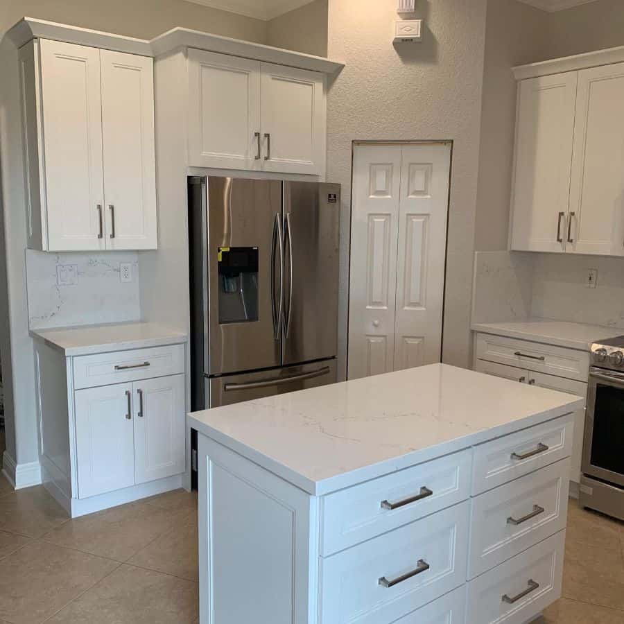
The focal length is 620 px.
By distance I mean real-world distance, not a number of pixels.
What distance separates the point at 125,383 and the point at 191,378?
0.38 meters

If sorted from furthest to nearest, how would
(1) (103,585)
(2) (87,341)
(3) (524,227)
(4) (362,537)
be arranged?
(3) (524,227) → (2) (87,341) → (1) (103,585) → (4) (362,537)

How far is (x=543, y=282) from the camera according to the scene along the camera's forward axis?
413 cm

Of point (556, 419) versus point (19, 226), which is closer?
point (556, 419)

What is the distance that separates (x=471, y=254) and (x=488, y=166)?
54 centimetres

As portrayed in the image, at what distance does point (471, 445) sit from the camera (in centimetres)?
189

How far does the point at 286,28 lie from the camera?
4289mm

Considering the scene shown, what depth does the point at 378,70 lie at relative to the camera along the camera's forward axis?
373 centimetres

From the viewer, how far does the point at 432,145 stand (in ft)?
12.4

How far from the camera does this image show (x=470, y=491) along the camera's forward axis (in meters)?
1.92

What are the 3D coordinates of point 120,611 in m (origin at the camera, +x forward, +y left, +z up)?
(2.47, 0.76, -1.19)

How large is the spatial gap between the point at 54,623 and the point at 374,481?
5.18 feet

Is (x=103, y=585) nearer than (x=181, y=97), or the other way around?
(x=103, y=585)

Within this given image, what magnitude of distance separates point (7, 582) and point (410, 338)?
2.52m

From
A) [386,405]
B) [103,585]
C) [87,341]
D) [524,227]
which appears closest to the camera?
[386,405]

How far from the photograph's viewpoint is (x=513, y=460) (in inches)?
80.7

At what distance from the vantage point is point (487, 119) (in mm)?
3688

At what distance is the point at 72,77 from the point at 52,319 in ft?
4.38

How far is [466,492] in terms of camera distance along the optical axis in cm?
191

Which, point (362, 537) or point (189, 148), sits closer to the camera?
point (362, 537)

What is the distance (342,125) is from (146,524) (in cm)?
255

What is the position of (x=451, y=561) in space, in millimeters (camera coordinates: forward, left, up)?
(1905, -427, -765)

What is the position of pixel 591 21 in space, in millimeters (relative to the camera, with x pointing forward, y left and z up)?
(3699, -1667, 1729)
